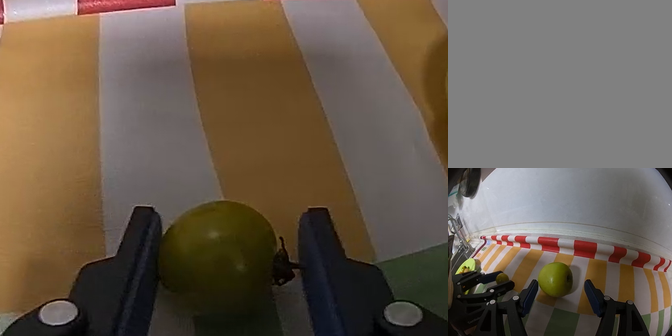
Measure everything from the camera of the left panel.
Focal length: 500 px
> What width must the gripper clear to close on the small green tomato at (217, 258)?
2.7 centimeters.
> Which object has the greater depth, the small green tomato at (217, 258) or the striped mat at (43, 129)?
The striped mat.
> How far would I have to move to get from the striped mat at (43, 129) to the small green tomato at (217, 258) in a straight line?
7.4 centimeters.
